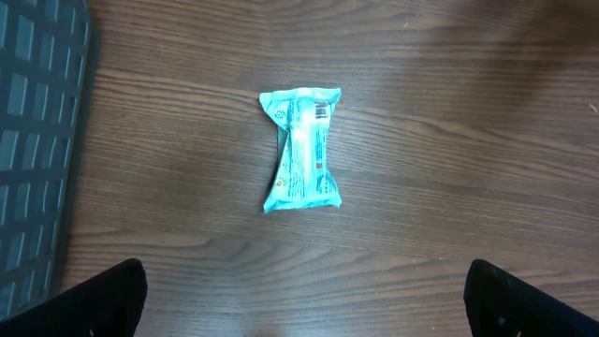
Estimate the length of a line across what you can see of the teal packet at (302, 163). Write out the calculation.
Actual span ~ 12.4 cm
Endpoints: (300, 88), (304, 208)
Span in pixels = sqrt((304 - 300)**2 + (208 - 88)**2) = 120 px
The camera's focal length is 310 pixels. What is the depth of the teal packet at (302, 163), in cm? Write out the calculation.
Depth = focal length * actual span / span in pixels = 310 * 12.4 / 120 = 32.0 cm
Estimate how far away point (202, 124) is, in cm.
32.4
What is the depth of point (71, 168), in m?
0.300
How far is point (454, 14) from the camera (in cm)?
35.5
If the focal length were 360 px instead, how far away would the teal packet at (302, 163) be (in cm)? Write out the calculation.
Depth = focal length * actual span / span in pixels = 360 * 12.4 / 120 = 37.2 cm
